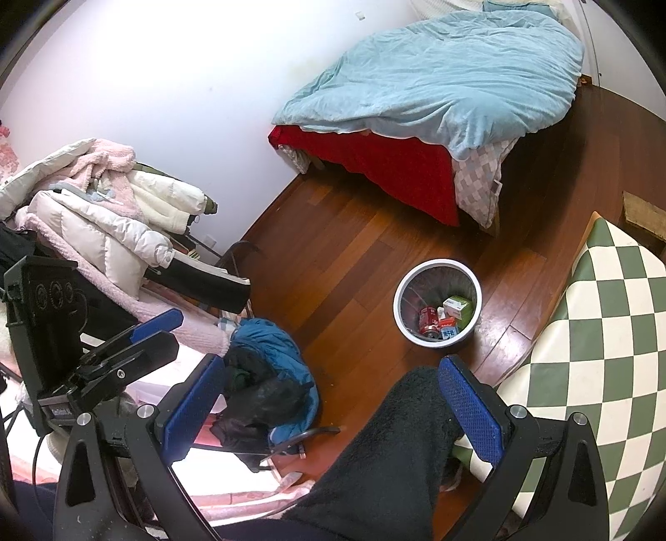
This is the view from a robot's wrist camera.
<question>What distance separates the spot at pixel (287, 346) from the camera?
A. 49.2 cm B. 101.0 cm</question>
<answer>B</answer>
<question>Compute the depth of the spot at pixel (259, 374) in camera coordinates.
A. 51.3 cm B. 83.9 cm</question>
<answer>B</answer>
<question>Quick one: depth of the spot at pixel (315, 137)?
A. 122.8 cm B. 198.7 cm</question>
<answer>A</answer>
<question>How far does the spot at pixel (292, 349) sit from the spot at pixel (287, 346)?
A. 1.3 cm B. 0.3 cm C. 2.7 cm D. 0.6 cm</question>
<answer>C</answer>
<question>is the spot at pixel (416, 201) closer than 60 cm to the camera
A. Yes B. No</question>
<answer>B</answer>
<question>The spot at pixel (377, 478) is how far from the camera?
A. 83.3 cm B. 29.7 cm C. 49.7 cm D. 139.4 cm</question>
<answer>B</answer>
